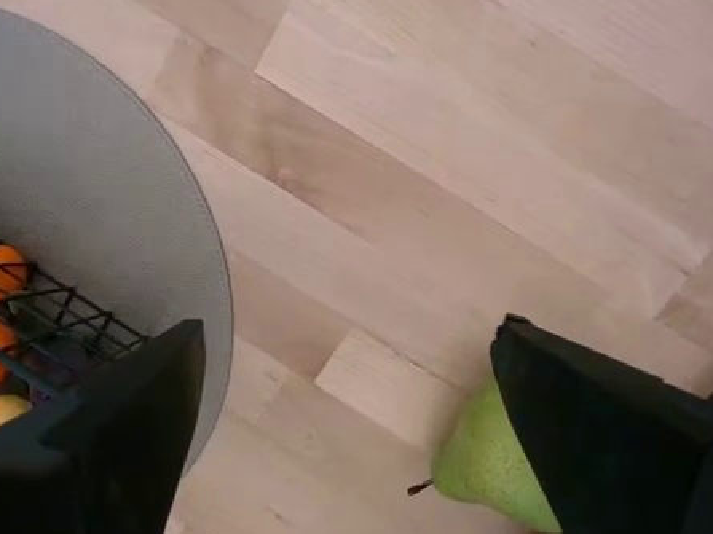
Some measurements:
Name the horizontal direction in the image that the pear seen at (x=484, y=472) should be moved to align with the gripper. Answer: left
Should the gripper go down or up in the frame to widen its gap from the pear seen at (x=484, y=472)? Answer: up
